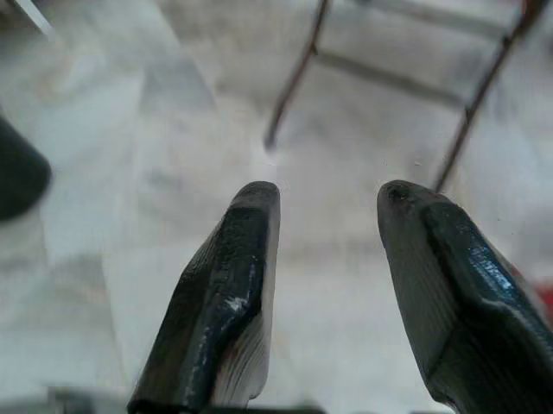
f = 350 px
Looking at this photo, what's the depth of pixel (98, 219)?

roughly 86.2 cm

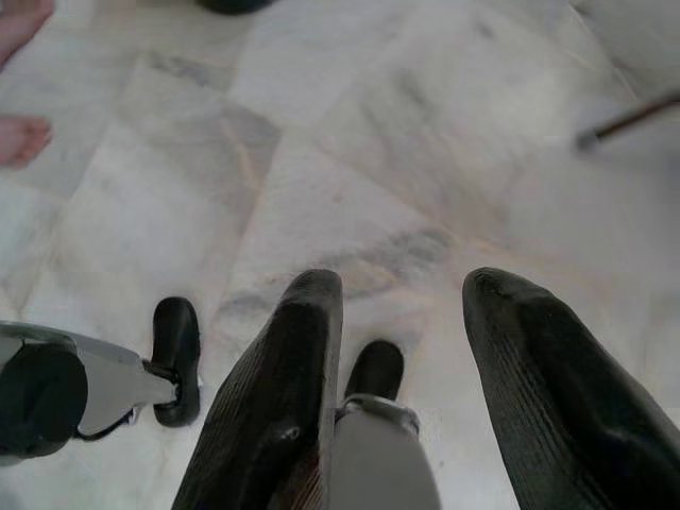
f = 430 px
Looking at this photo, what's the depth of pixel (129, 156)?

roughly 77.7 cm

